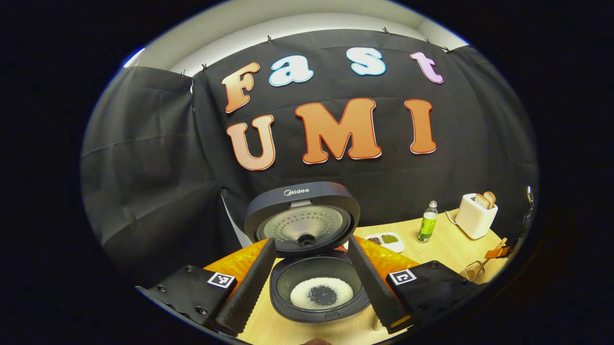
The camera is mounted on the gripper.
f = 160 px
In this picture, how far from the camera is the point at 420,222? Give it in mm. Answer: 581 millimeters
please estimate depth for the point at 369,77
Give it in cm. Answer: 52.6 centimeters
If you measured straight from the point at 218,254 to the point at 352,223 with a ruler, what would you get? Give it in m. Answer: 0.969 meters
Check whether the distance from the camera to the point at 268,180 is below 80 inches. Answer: yes
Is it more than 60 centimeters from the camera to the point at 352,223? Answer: no
